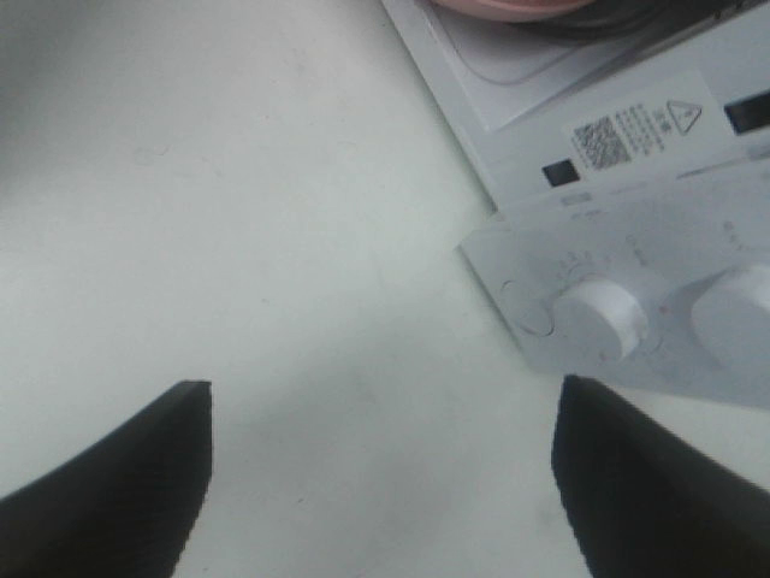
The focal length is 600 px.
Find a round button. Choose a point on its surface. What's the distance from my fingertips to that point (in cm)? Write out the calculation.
Where the fingertips would meet: pixel (386, 422), depth ≈ 12.0 cm
Round button: pixel (603, 324), depth ≈ 25.4 cm
Ahead = object depth - fingertip depth = 25.4 - 12.0 = 13.4 cm
Right of the fingertips ≈ 9.2 cm
Down from the fingertips ≈ -0.7 cm
Distance = √(ahead² + right² + down²) = √(13.4² + 9.2² + (-0.7)²) = 16.3 cm
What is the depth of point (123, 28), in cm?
29.9
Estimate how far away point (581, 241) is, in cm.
26.0
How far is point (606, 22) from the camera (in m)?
0.337
